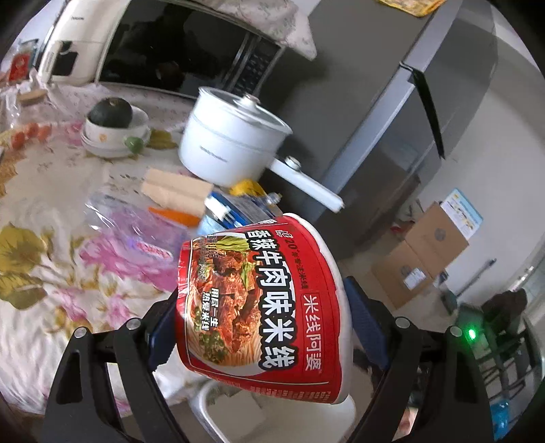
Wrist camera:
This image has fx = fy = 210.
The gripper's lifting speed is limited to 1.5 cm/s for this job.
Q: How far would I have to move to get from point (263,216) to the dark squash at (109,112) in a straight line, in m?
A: about 0.371 meters
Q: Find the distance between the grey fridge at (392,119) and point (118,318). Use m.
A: about 0.635 meters
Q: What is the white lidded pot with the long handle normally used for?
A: Cooking food
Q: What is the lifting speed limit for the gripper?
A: The lifting speed limit is 1.5 cm/s.
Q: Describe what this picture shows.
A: A gripper holds a red container with Chinese writing and a food picture on it, in front of a table with a floral cloth, a white pot and other household items.
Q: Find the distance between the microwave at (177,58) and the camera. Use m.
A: about 0.358 meters
